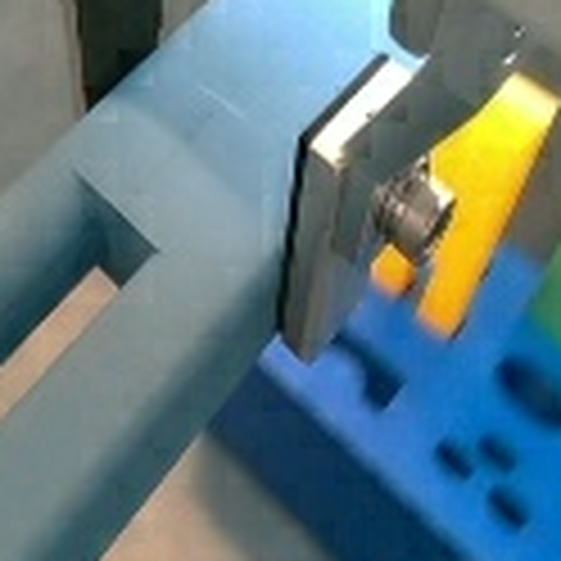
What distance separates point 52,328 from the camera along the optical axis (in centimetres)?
36.9

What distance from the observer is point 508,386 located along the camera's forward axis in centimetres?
41.2

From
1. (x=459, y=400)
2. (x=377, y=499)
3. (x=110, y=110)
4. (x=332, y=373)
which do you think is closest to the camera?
(x=110, y=110)

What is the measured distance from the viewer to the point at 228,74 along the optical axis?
203 millimetres

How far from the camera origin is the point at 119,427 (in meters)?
0.15

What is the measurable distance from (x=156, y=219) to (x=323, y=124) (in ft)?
0.16

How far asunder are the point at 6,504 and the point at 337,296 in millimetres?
86

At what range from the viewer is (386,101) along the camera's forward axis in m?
0.15

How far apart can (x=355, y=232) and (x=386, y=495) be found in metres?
0.17

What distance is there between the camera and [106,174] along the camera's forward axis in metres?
0.18

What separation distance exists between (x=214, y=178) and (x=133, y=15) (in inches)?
2.11

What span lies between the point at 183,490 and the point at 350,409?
8.4 cm

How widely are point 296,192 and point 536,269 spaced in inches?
14.41

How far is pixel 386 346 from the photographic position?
0.38m

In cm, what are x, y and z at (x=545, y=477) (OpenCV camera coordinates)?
(12.3, 7.0, 34.9)

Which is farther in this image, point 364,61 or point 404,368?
point 404,368

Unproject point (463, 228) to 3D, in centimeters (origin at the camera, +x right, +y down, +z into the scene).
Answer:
(9.2, -1.9, 37.9)

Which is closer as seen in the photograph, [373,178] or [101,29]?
[373,178]

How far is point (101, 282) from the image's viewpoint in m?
0.41

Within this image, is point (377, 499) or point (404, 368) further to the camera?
point (404, 368)

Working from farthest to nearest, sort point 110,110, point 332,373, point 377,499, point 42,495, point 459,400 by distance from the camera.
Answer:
point 459,400
point 332,373
point 377,499
point 110,110
point 42,495

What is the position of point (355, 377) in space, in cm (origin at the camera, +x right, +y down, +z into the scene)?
(3.5, 3.6, 34.7)

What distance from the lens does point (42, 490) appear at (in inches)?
5.60
